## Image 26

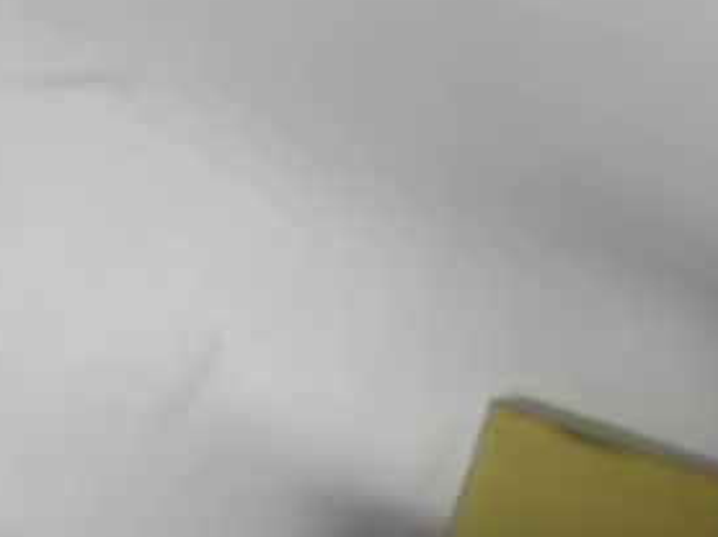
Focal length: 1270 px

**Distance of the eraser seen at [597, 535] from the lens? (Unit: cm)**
about 13.8cm

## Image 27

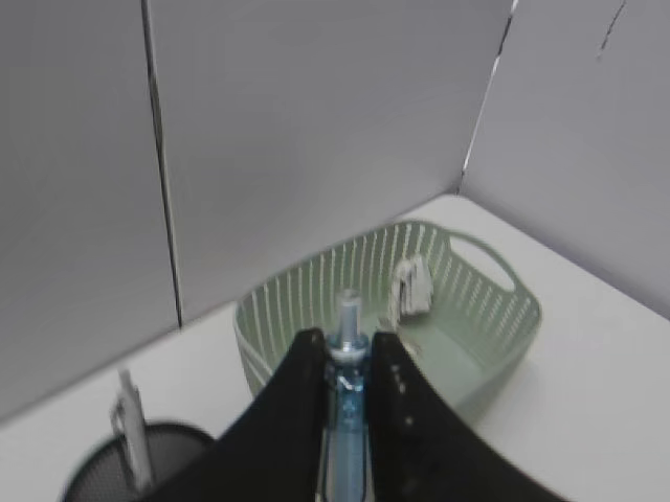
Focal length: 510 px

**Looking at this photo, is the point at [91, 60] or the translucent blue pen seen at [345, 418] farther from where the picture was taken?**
the point at [91, 60]

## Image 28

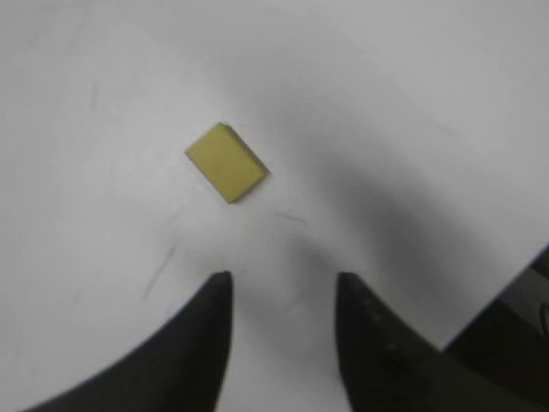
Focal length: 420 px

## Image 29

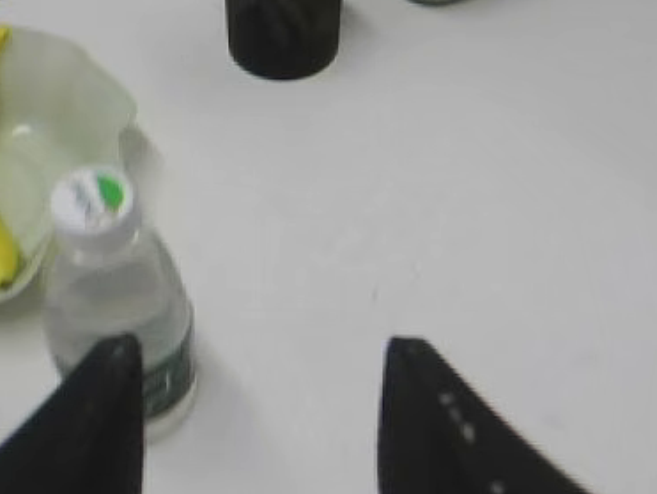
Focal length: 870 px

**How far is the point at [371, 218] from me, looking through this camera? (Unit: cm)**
about 51.7cm

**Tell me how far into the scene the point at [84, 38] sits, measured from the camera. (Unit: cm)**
about 59.3cm

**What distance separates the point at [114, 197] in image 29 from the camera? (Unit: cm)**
about 30.7cm

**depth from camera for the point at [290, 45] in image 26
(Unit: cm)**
about 15.6cm

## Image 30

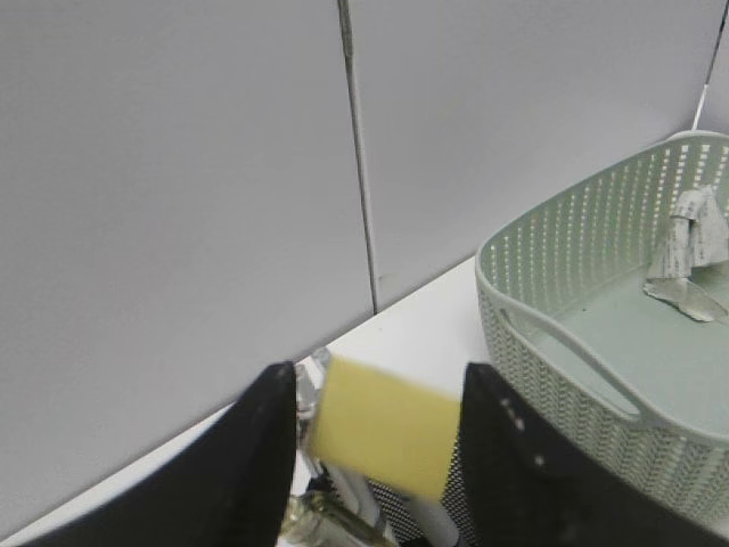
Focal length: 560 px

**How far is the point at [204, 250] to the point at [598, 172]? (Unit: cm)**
about 22.5cm

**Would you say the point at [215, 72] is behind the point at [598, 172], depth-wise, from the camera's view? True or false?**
false

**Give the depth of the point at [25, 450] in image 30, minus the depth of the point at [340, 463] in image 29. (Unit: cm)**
-16.8cm

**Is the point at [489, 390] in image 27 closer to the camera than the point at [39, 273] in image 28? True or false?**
false

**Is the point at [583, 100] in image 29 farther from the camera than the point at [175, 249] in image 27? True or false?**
true

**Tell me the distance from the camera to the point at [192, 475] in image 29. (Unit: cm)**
about 42.6cm

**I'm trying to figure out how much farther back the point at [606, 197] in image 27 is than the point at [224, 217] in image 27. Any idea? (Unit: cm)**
about 11.2cm

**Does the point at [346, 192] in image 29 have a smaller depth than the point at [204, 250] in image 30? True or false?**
false

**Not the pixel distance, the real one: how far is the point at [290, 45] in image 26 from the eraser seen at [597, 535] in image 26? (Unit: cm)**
about 6.9cm

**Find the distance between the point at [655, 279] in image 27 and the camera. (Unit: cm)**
about 52.9cm

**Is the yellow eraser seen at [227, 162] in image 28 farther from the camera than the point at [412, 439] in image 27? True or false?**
true

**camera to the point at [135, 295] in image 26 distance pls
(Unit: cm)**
about 15.7cm

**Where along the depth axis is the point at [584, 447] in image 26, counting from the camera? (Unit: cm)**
about 13.9cm

